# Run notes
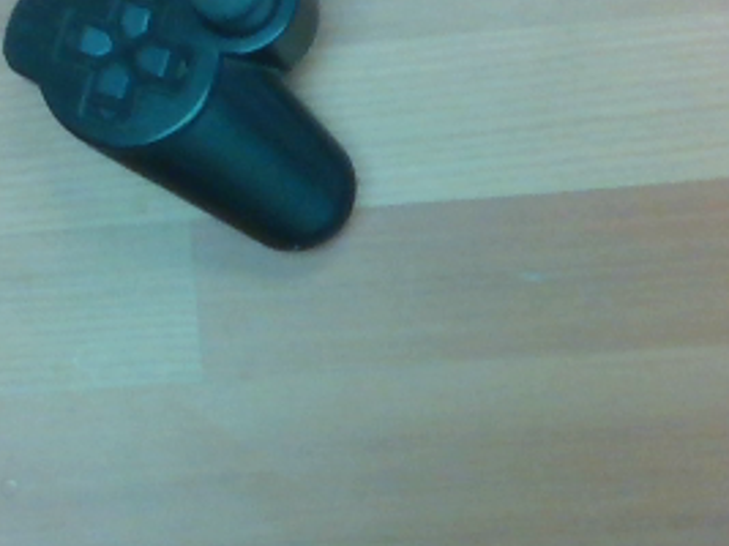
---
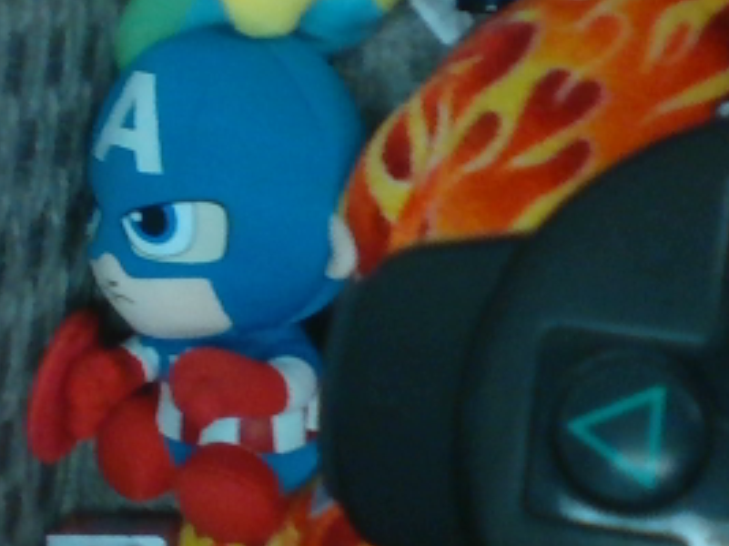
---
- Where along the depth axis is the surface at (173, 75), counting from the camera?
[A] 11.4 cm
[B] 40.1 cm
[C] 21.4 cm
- B
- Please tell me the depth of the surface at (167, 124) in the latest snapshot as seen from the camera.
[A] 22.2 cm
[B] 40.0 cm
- B
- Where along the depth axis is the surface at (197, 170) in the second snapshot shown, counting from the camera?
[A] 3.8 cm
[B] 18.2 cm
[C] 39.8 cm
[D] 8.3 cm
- C
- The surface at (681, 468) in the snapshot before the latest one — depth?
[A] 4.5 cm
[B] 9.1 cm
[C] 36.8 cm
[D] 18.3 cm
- C
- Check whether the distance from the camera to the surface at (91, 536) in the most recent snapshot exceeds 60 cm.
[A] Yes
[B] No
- B
